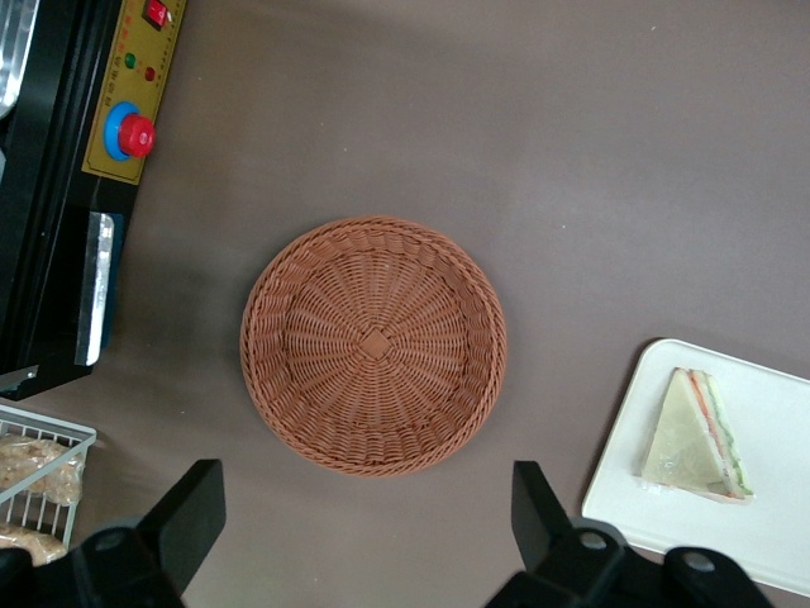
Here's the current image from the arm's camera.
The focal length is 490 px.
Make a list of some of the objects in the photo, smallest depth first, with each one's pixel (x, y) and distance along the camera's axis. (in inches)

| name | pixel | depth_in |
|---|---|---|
| black toaster oven | [82, 82] | 16.8 |
| wrapped triangle sandwich | [694, 449] | 22.6 |
| plastic-wrapped bread | [20, 456] | 22.7 |
| round wicker basket | [371, 346] | 22.9 |
| white rectangular plate | [768, 411] | 23.5 |
| plastic-wrapped bread | [44, 549] | 23.9 |
| white wire basket | [19, 506] | 24.5 |

